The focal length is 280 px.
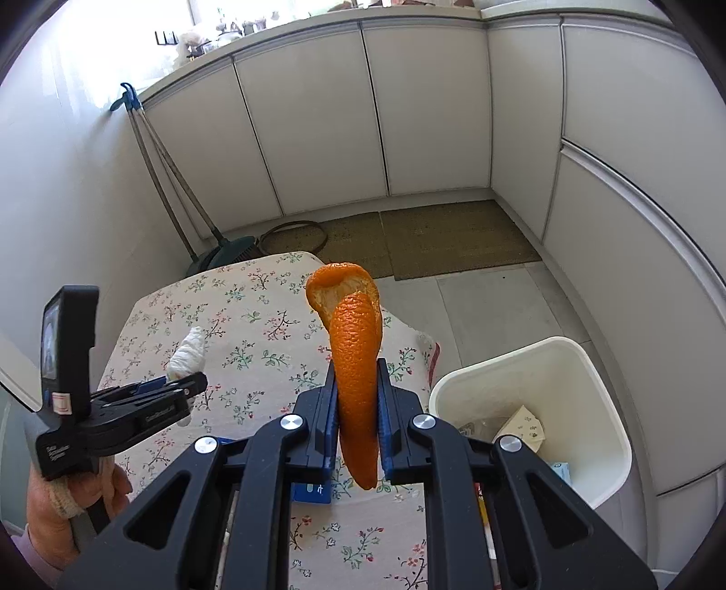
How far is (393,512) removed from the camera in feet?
0.68

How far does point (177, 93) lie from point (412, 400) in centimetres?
107.8

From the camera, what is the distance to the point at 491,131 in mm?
763

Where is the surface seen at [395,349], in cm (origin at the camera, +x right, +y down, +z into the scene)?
(4.6, 6.0, 33.9)

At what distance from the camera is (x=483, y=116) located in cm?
72.7

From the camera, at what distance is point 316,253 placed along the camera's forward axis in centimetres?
93.5

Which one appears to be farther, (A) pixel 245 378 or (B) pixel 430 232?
(B) pixel 430 232

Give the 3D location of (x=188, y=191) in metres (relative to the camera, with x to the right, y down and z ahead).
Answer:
(-0.512, -0.328, 0.687)

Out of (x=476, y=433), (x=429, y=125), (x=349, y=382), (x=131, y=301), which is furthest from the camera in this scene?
(x=429, y=125)

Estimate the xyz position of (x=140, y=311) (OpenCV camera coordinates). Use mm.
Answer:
(-494, 24, 496)

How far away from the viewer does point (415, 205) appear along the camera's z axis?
101.6 centimetres

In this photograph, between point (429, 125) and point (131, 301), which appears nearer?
point (131, 301)

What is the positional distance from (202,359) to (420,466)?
23.4 cm

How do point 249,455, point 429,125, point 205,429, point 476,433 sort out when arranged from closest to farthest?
1. point 249,455
2. point 205,429
3. point 476,433
4. point 429,125

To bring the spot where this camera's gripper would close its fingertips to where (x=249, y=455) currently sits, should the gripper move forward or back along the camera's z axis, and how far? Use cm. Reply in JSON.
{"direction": "back", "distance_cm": 7.1}

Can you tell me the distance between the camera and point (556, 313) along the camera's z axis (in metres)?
0.61

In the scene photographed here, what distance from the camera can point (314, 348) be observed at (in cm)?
36.0

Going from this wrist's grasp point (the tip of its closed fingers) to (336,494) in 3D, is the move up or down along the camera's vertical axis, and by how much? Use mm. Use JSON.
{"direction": "down", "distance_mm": 157}

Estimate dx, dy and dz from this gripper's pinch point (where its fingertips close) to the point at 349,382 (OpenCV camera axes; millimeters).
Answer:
(-4, -8, -35)

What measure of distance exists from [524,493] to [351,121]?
942mm

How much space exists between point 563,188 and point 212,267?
100.2 centimetres

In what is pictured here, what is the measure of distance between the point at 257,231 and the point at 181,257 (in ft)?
1.05

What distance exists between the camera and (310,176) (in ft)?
2.94

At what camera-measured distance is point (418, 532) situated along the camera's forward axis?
0.19m

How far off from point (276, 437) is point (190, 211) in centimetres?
116.1

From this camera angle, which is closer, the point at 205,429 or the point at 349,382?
the point at 349,382

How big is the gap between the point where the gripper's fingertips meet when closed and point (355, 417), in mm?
39
